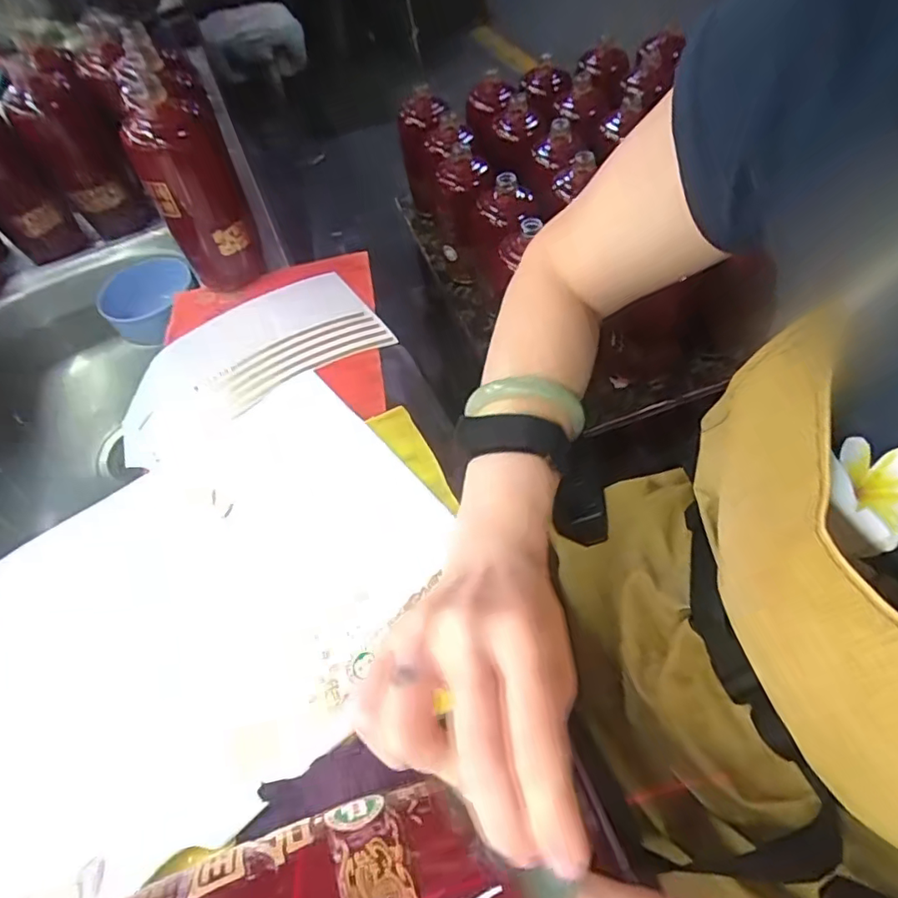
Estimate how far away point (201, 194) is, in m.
0.50
